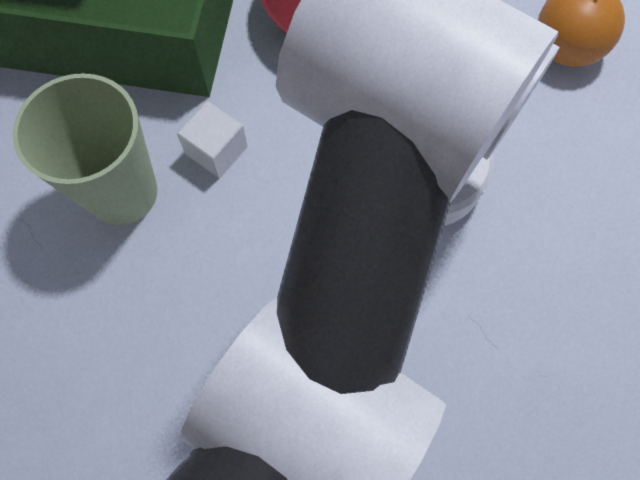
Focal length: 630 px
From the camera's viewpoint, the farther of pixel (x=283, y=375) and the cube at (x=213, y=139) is the cube at (x=213, y=139).
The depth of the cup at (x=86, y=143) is 45.5 cm.
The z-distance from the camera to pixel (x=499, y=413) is 43.5 cm.
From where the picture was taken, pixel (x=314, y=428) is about 21.9 cm away.
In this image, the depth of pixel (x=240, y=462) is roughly 22.3 cm.
